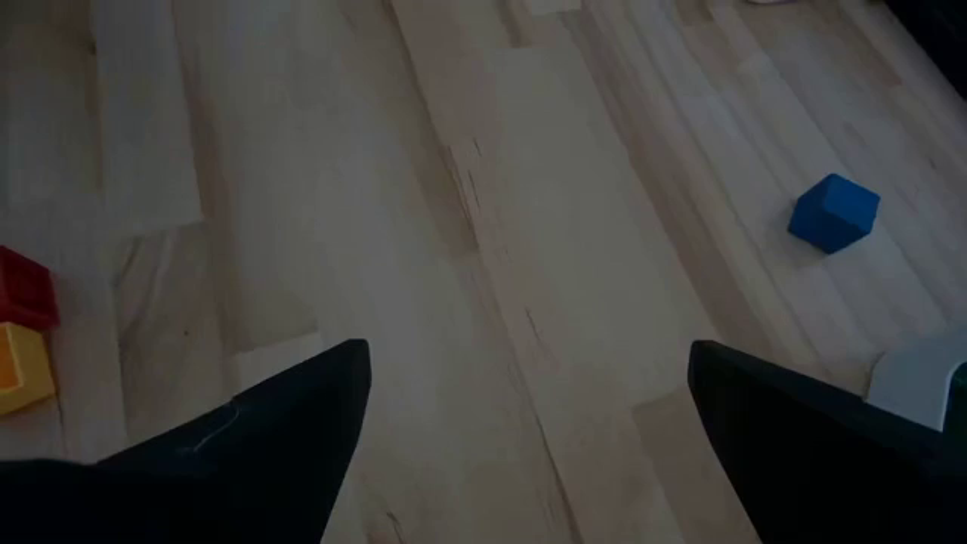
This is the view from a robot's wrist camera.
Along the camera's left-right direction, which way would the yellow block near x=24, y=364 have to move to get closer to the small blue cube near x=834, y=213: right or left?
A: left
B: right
B
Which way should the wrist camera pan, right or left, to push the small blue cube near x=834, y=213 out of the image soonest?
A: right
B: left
B
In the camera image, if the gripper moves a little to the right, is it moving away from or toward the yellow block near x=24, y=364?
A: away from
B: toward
A
